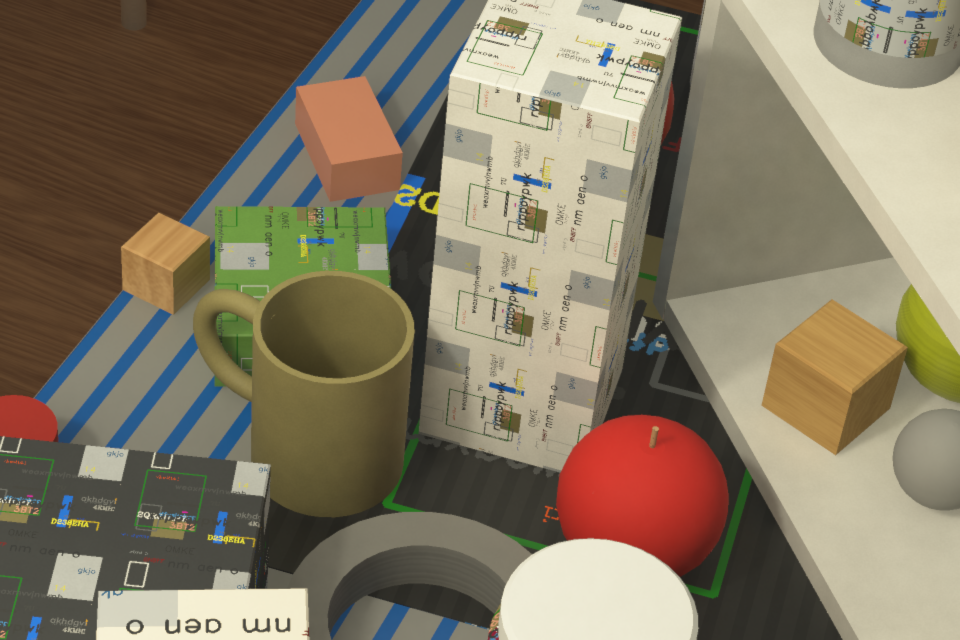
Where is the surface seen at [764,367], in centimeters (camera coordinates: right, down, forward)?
(12.7, 2.1, 106.6)

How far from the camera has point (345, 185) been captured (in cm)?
113.8

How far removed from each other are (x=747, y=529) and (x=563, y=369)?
0.108 metres

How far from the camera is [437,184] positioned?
115.6 cm

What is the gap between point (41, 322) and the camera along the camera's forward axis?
2306 millimetres

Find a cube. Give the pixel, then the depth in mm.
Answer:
[833, 376], 1007 mm

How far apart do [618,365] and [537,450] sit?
0.059 metres

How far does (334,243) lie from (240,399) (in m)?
0.084

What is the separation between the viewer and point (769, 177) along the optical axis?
41.65 inches

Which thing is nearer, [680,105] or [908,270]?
[908,270]

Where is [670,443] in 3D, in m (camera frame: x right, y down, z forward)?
(0.076, 0.050, 0.956)

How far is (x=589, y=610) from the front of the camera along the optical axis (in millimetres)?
789

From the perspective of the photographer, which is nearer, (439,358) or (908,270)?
(908,270)

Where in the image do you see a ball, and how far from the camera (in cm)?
(930, 459), 98.5 cm

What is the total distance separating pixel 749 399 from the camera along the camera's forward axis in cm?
105.1

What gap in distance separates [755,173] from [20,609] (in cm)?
38.7

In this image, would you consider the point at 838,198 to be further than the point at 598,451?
Yes

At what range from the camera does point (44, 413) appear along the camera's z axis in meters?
0.987

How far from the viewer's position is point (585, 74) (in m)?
0.904
